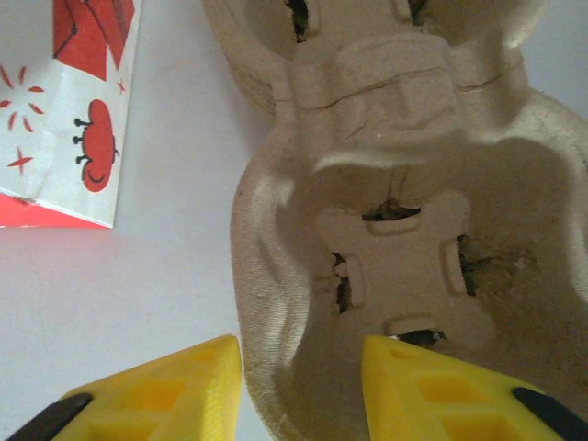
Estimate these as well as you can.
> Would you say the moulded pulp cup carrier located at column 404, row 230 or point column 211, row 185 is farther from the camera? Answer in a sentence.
Point column 211, row 185 is further away.
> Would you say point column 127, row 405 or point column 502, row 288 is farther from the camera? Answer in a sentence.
Point column 502, row 288 is further away.
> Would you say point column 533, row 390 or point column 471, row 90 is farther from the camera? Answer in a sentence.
Point column 471, row 90 is further away.
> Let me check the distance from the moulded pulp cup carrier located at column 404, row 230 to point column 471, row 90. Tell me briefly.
roughly 5.2 centimeters
